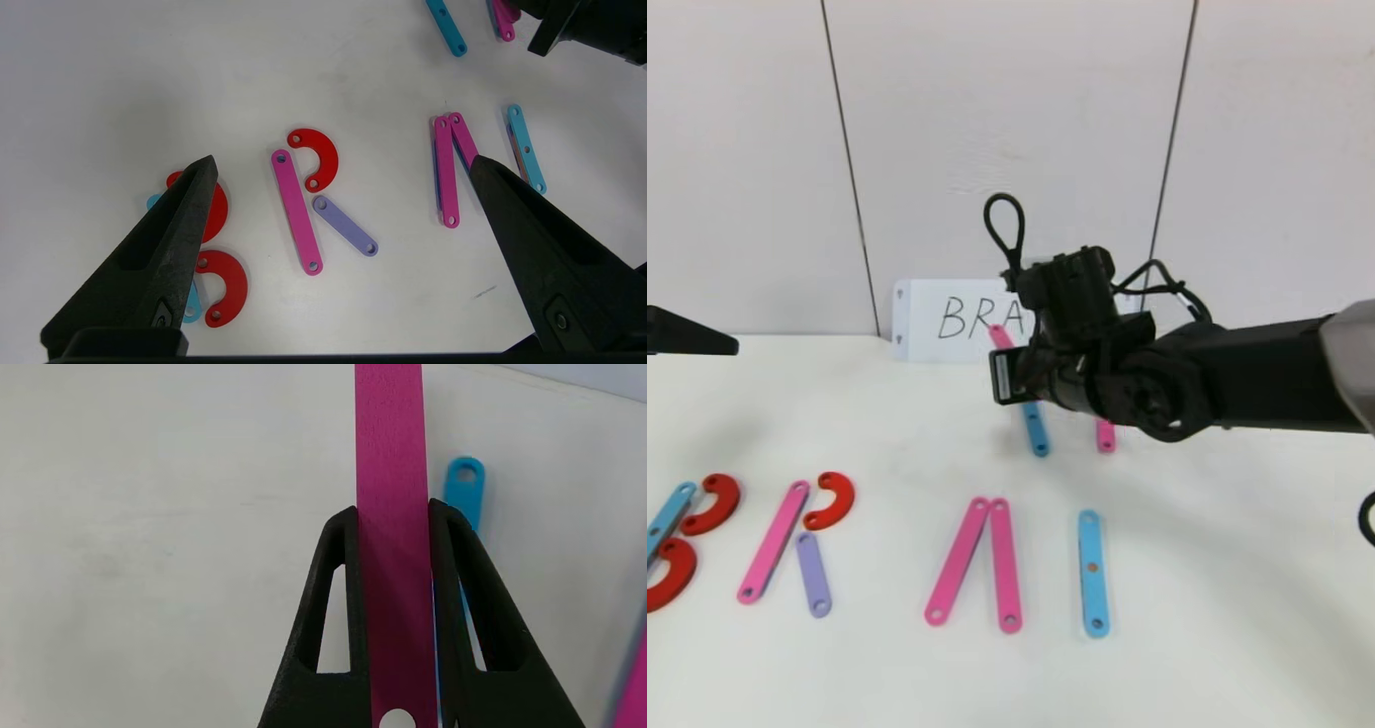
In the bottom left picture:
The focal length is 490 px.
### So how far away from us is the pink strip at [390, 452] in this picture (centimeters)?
Roughly 12.9 centimeters.

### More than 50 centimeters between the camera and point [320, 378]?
no

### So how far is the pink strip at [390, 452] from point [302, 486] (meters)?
About 0.115 meters.

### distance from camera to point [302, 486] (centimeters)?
Roughly 24.1 centimeters from the viewpoint.

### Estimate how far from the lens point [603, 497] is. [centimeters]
21.5 centimeters from the camera.

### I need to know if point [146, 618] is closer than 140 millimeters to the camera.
no

